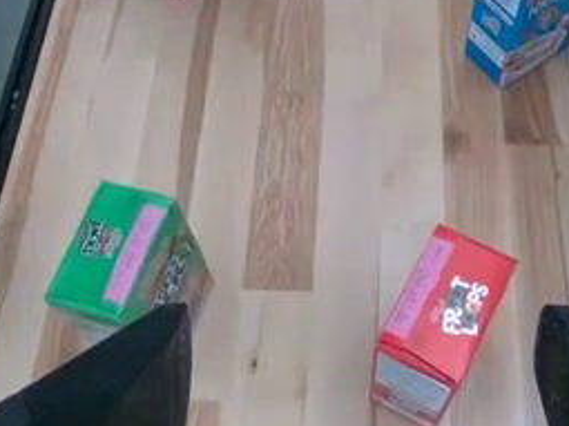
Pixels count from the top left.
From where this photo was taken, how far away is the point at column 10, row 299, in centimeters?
49.4 centimeters
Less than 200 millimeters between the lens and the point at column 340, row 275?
No
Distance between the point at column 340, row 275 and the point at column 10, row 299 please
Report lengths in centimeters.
22.6 centimeters
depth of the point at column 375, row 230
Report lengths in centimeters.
49.4 centimeters
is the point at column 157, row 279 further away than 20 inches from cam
No
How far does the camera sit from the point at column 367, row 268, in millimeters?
482 millimeters
